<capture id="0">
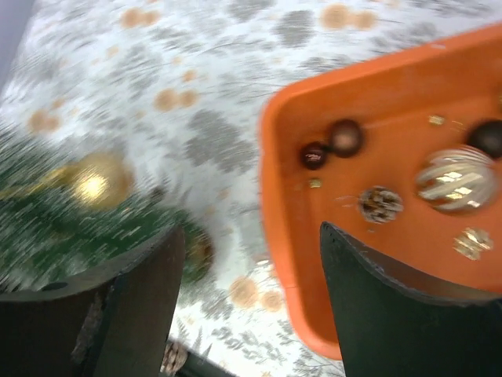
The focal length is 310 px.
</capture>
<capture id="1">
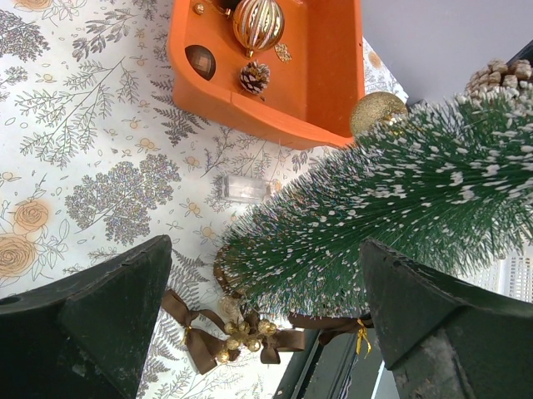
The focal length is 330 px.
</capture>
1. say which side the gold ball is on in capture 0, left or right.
Right.
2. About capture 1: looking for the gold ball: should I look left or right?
Right.
